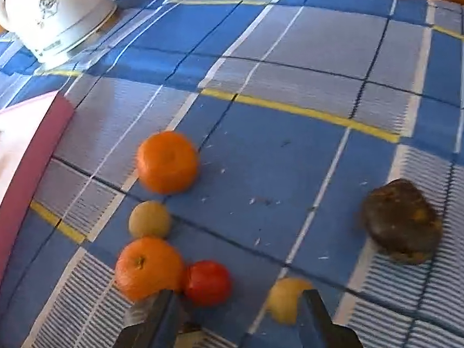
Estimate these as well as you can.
Checking the kettle against the blue checked cloth, the one with less depth is the blue checked cloth.
